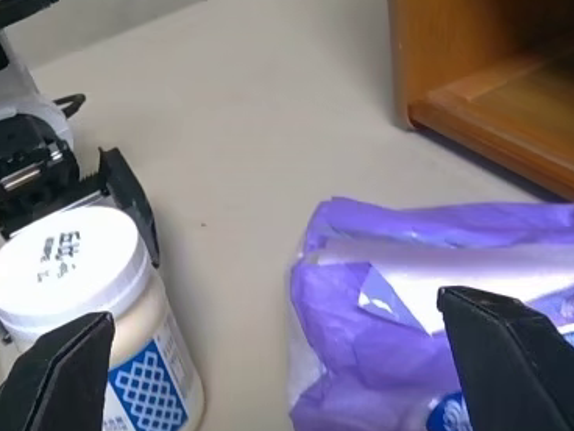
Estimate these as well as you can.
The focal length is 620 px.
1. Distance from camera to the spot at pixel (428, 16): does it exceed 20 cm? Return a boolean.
true
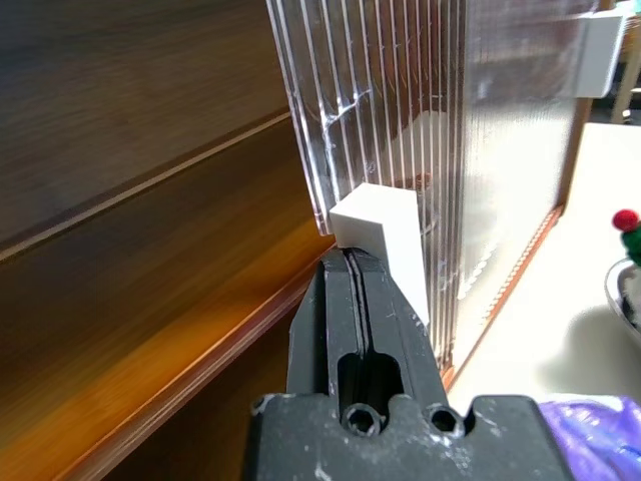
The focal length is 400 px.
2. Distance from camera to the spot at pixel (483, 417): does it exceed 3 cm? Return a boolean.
true
